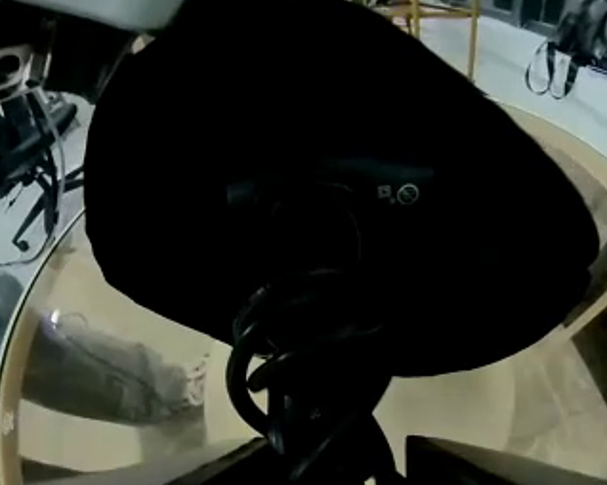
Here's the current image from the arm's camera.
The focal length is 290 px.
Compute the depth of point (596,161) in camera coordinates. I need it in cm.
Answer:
around 20.8 cm
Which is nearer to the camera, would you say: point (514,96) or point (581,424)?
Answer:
point (581,424)
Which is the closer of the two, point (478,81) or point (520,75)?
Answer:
point (520,75)
